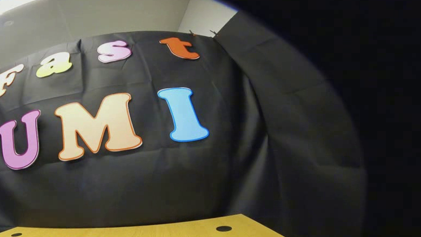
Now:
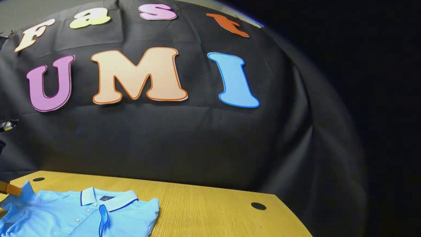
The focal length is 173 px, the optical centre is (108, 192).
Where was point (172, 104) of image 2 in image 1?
[129, 152]
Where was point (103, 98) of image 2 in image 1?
[67, 154]
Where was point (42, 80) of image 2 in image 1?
[12, 136]
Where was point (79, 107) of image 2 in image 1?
[47, 164]
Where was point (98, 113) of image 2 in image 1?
[64, 169]
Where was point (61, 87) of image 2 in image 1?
[30, 144]
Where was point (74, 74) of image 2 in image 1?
[40, 130]
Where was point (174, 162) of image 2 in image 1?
[137, 206]
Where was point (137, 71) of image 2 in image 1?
[95, 123]
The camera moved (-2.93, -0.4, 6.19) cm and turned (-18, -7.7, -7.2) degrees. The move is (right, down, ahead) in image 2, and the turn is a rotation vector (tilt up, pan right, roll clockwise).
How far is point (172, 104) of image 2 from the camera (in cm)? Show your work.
Same point in image 1: (129, 152)
Lens distortion: too large to triangulate
Depth by eye ~ 52.5 cm
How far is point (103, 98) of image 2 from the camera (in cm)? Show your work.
Same point in image 1: (67, 154)
Lens distortion: too large to triangulate
Depth by eye ~ 59.5 cm
